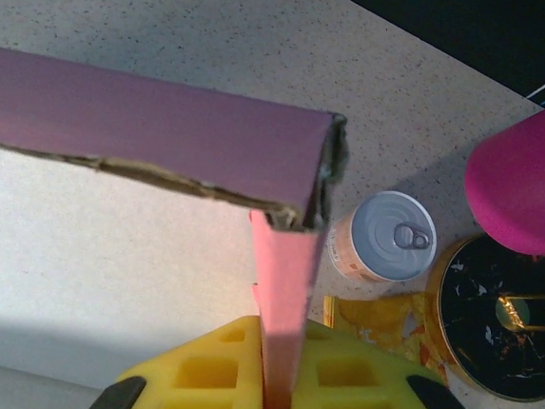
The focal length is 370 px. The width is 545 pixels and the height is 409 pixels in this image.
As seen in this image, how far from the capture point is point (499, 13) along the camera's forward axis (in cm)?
38.0

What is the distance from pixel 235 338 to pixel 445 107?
42.4 cm

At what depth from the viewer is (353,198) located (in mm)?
376

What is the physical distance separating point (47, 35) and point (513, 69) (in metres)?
0.508

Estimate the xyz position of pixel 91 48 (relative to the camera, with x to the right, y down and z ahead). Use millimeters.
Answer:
(-182, -157, 368)

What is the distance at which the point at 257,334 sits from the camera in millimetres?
80

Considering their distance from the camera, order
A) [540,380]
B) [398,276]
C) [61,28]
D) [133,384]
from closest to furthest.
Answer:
[133,384]
[398,276]
[540,380]
[61,28]

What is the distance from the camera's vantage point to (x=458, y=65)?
443 mm

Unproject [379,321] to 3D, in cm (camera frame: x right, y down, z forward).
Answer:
(9.4, 10.4, 33.1)

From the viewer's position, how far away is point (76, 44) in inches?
14.41

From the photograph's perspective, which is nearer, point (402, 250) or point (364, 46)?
point (402, 250)

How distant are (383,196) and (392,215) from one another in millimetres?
17

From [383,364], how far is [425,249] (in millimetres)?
264

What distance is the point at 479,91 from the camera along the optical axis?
1.438 ft

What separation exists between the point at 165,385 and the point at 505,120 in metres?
0.490

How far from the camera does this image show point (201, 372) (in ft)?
0.238

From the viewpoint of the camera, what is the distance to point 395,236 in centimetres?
30.8

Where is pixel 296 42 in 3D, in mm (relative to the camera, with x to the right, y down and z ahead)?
(27, -181, 411)

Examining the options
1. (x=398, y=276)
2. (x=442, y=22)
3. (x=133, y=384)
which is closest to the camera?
(x=133, y=384)

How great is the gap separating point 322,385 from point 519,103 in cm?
49.9

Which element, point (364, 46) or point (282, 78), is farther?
point (364, 46)

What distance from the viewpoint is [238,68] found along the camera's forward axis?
0.390 meters
